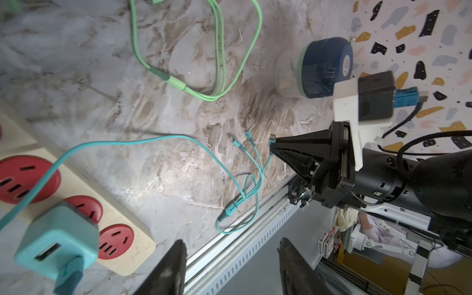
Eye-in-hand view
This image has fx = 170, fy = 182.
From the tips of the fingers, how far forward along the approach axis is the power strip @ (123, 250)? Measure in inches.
2.1in

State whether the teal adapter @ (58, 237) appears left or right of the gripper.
Left

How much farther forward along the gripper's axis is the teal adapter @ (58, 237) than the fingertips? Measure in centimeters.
1.2cm

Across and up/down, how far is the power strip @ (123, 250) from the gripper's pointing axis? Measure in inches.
4.7in left, 3.2in down

